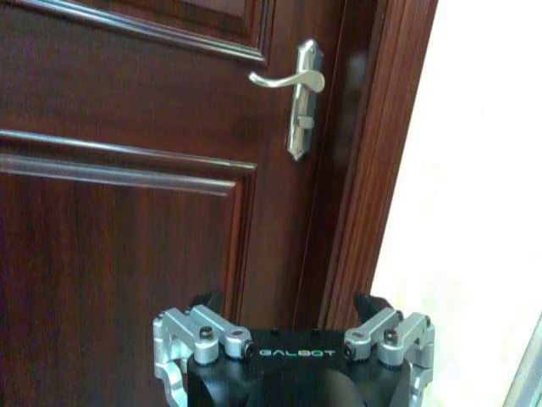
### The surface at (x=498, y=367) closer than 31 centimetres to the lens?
No

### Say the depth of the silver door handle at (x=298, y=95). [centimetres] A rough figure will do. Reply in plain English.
The z-distance from the camera to the silver door handle at (x=298, y=95) is 47 centimetres.

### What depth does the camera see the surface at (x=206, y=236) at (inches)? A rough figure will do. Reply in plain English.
In camera coordinates, the surface at (x=206, y=236) has a depth of 20 inches.

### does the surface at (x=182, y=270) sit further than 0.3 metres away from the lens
Yes

